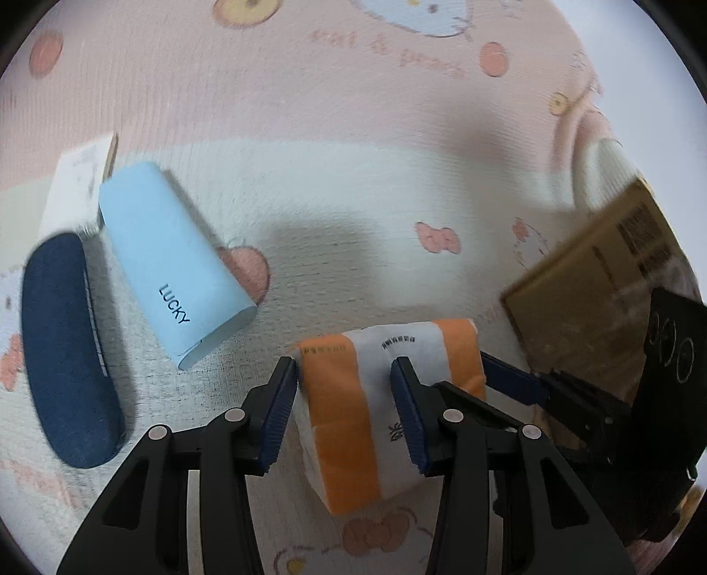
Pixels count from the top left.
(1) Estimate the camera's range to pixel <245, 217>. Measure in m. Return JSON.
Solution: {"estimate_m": 0.198}
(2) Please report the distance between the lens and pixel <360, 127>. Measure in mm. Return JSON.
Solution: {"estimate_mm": 281}
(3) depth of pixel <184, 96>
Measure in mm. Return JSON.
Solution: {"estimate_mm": 181}
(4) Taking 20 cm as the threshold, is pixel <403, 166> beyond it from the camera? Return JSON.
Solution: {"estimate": true}
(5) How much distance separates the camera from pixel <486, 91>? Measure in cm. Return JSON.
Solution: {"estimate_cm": 29.7}
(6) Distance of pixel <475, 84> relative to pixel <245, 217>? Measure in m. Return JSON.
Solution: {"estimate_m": 0.380}
